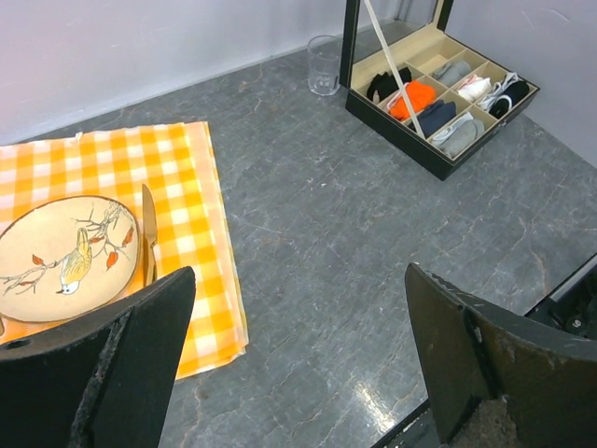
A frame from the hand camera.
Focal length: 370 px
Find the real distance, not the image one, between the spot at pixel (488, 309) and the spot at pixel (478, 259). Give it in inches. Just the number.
21.2
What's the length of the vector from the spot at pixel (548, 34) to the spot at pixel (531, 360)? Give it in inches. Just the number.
35.5
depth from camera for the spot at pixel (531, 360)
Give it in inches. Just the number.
2.7
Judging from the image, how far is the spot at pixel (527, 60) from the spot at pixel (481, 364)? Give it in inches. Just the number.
35.9
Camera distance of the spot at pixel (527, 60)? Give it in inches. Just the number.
30.8
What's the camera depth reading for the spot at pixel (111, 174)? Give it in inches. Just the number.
23.8
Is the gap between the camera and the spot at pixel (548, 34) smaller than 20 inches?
no
